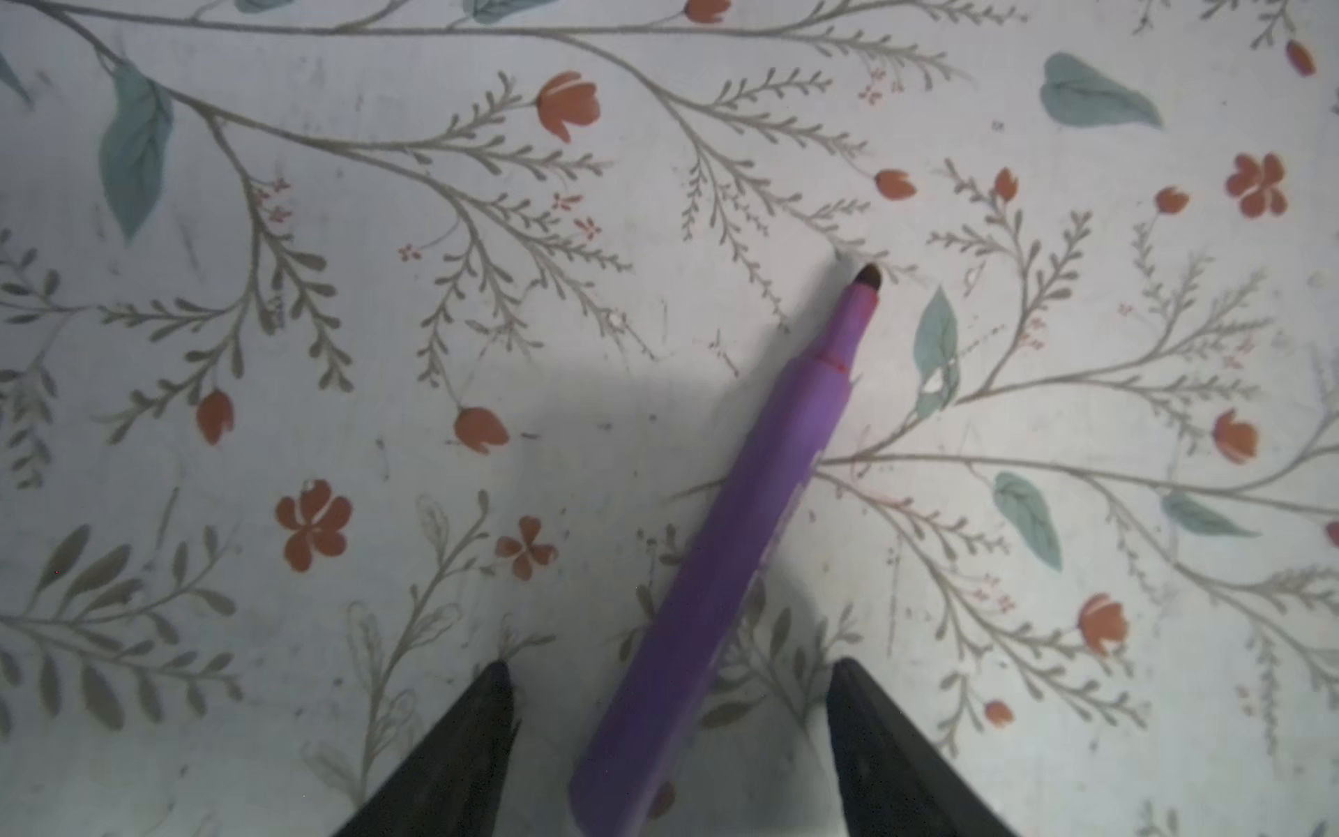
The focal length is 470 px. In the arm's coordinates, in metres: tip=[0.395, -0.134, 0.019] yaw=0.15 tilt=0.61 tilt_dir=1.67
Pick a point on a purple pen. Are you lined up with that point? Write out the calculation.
Purple pen: pixel (731, 550)
Going straight down, the gripper lands at: (666, 690)
Error right in the image ≈ 0.012 m
Error up in the image ≈ 0.026 m
Image right, in the arm's axes = (cos(yaw), sin(yaw)) = (cos(0.15), sin(0.15)) = (0.989, 0.149)
Image up, in the arm's axes = (-sin(yaw), cos(yaw)) = (-0.149, 0.989)
Move = error right × image right + error up × image up = 0.012 × (0.989, 0.149) + 0.026 × (-0.149, 0.989) = (0.008, 0.028) m
Goal = tip + move = (0.395, -0.134) + (0.008, 0.028) = (0.403, -0.106) m
Length of the move = √(0.008² + 0.028²) = 0.029 m
Lined up (within 0.02 m)? 0.029 ≥ 0.02, so no
